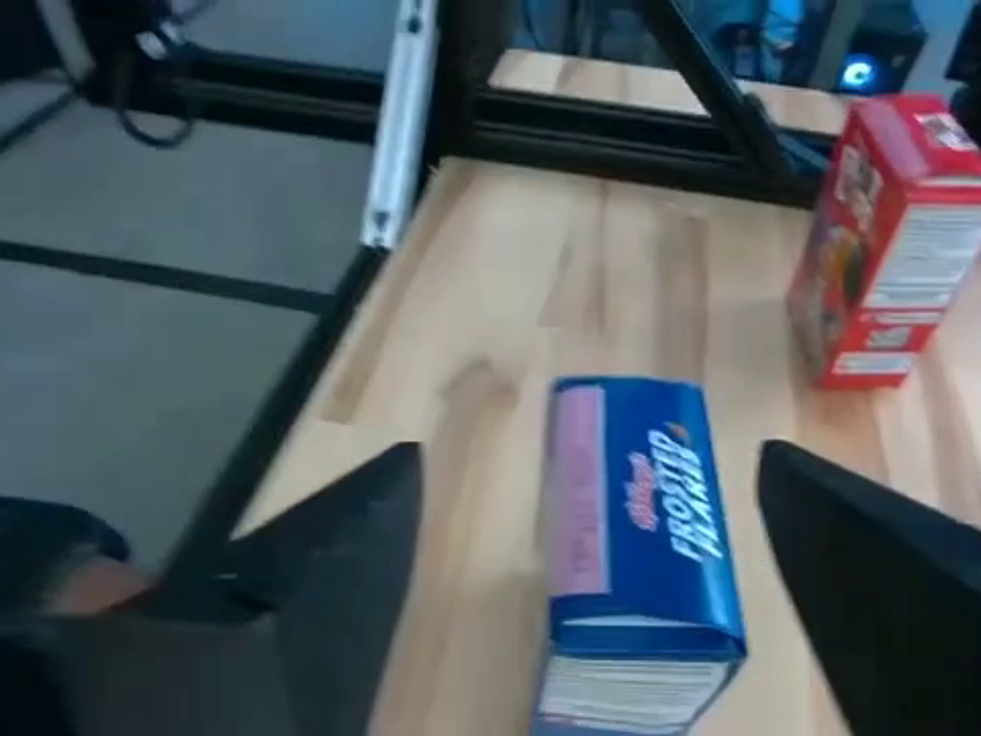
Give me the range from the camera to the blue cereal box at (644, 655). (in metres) 0.134 m
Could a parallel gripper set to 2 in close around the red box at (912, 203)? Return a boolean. false
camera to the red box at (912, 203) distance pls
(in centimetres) 25.5 cm
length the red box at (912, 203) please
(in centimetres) 13.1 cm
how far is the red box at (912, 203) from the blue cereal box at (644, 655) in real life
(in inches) 8.2 in
